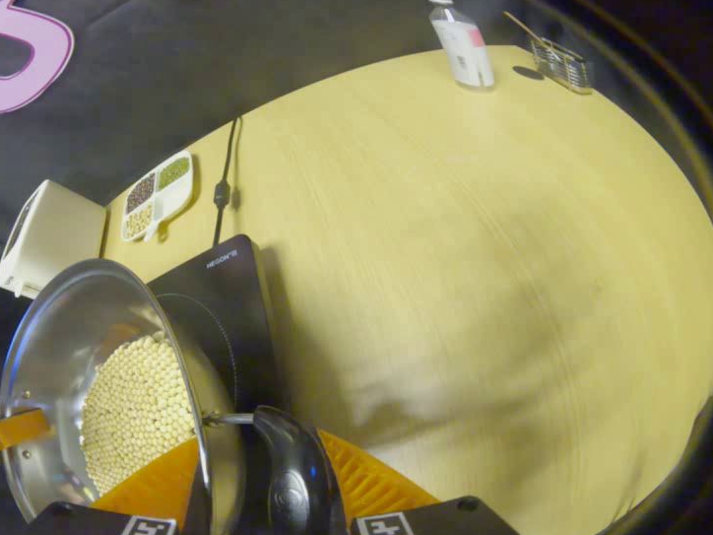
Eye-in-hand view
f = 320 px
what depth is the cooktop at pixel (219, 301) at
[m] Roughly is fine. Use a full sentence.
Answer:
The distance from the camera to the cooktop at pixel (219, 301) is 0.26 m.
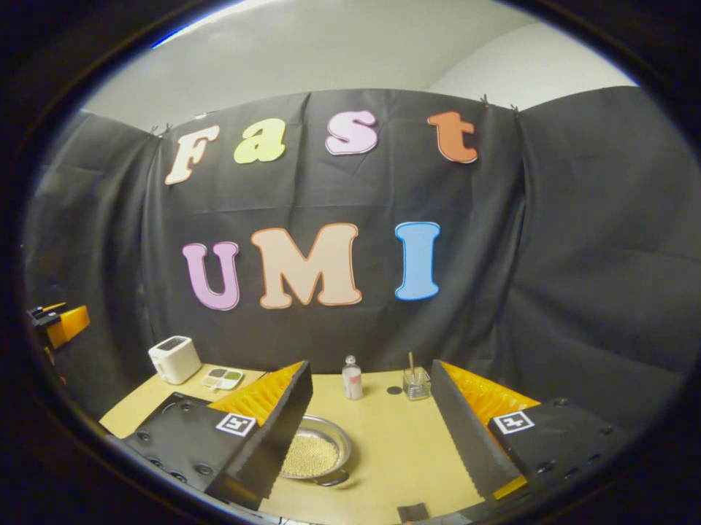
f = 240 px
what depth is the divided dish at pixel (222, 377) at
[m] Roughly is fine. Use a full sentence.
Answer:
The distance from the camera to the divided dish at pixel (222, 377) is 0.76 m.
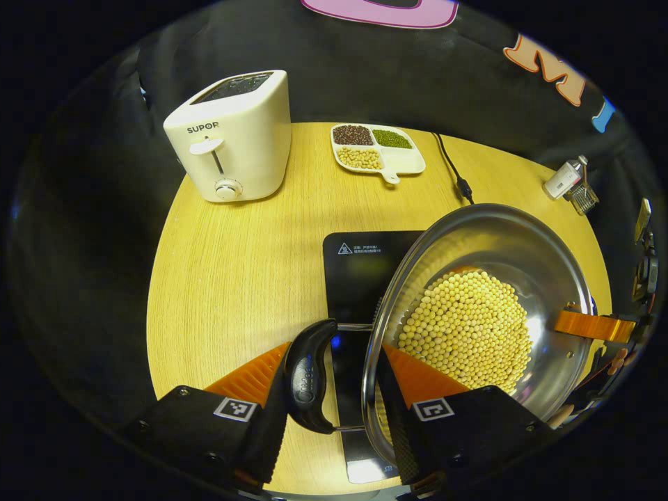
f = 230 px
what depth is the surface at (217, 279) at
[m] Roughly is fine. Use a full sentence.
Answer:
The distance from the camera to the surface at (217, 279) is 0.24 m.
